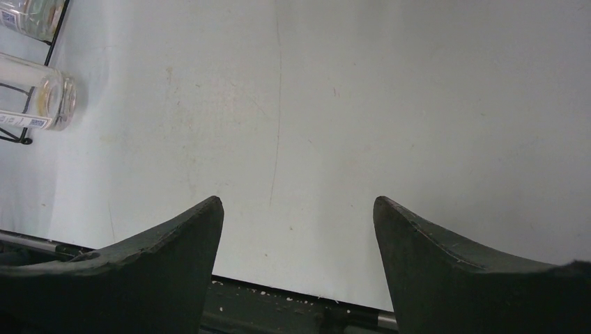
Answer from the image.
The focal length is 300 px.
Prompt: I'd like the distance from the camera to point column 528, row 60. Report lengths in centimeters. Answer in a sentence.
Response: I'd say 28.6 centimeters.

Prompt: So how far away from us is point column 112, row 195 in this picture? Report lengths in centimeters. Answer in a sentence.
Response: Its depth is about 43.5 centimeters.

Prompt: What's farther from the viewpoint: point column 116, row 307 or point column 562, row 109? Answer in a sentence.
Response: It's point column 562, row 109.

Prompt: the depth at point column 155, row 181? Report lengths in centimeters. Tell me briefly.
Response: About 41.3 centimeters.

